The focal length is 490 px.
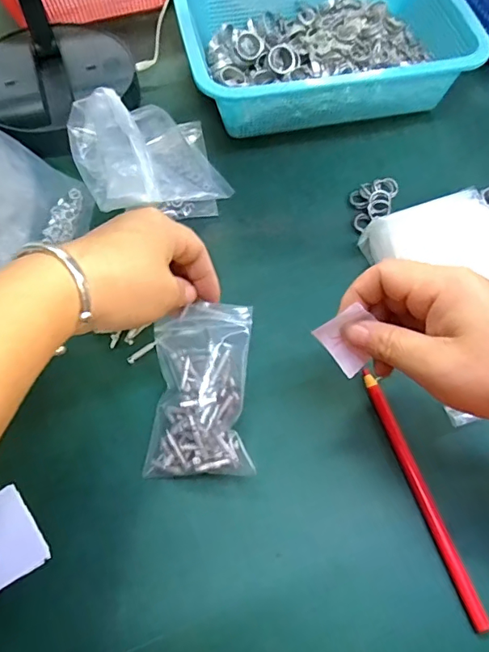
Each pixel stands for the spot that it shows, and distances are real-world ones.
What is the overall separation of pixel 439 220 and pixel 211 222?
18.9 cm

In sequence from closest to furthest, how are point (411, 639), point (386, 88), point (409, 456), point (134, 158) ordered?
point (411, 639), point (409, 456), point (134, 158), point (386, 88)

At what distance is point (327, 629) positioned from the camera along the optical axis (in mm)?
288

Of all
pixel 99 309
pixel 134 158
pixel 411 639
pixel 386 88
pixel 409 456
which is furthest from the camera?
pixel 386 88

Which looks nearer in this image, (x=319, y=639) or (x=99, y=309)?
(x=99, y=309)

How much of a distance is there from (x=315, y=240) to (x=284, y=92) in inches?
5.39

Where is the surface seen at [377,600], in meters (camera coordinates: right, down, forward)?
(0.081, 0.166, 0.296)

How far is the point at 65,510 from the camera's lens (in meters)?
0.317

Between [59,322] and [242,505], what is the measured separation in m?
0.173

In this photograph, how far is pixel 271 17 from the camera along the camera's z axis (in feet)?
1.715

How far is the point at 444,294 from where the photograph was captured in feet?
0.777

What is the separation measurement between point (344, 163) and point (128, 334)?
0.268m

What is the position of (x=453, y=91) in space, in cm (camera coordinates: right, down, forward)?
(21.4, -24.2, 49.9)

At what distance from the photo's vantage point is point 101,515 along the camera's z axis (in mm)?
316

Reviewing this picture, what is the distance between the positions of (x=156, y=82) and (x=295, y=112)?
171 mm

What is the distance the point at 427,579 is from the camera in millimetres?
298

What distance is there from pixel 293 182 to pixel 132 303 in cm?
26.2

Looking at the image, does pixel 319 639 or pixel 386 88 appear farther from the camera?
pixel 386 88

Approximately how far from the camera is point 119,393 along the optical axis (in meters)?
0.351

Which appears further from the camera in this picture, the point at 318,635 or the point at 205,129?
the point at 205,129

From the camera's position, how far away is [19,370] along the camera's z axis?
0.658 ft

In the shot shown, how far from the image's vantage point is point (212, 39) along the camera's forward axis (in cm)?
50.7

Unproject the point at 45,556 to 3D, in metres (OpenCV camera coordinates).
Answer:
(-0.123, 0.142, 0.303)
